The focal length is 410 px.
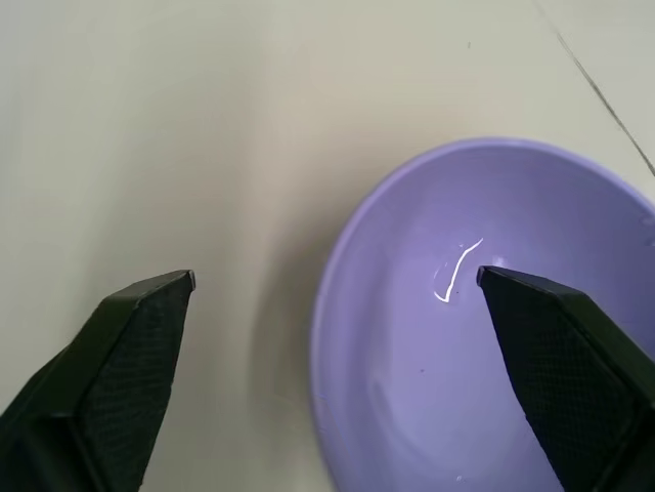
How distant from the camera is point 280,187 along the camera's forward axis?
16.3cm

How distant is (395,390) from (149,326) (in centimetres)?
9.5

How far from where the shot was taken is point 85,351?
62 mm

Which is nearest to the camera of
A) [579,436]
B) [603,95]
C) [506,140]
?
[579,436]

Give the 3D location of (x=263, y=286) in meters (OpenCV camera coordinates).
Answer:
(-0.022, 0.015, 0.150)

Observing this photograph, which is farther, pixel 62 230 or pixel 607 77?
pixel 607 77

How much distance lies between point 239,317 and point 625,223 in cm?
13.6

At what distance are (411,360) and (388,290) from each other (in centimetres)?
2.7

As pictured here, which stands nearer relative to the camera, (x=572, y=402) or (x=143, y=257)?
(x=572, y=402)

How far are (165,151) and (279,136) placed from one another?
0.153 ft

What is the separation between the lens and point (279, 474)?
0.13 m

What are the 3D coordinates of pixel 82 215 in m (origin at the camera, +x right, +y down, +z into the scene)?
(-0.090, -0.011, 0.150)

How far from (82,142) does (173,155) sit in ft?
0.12

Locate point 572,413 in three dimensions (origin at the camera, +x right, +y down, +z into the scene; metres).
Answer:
(0.042, 0.028, 0.067)

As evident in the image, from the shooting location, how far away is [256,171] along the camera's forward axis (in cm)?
16.4

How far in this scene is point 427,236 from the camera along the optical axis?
0.461 ft

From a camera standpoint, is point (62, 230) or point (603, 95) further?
point (603, 95)

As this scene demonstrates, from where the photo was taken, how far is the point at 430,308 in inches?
5.93

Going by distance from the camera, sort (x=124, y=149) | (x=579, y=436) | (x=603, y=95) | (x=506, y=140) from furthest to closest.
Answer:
1. (x=603, y=95)
2. (x=124, y=149)
3. (x=506, y=140)
4. (x=579, y=436)

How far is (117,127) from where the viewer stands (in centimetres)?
16.2

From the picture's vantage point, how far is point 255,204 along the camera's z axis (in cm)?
15.9

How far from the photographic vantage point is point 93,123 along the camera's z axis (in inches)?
6.33

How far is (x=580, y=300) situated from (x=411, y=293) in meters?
0.08
